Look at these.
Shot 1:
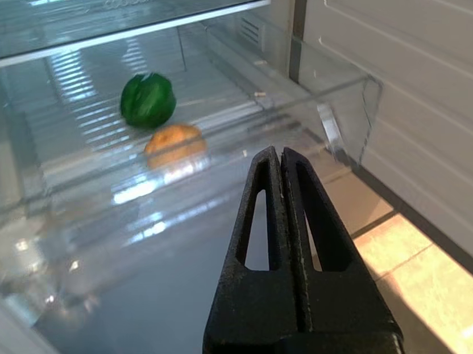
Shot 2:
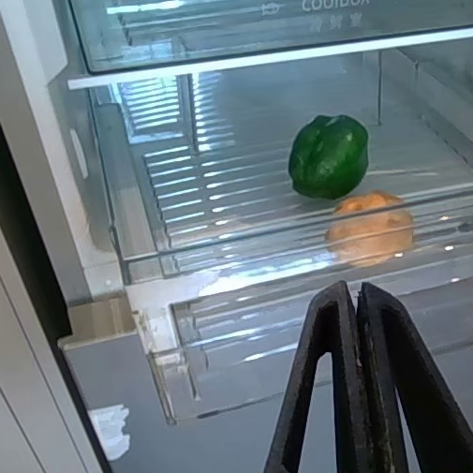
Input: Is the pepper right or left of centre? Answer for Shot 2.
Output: right
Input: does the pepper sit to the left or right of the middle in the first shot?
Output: left
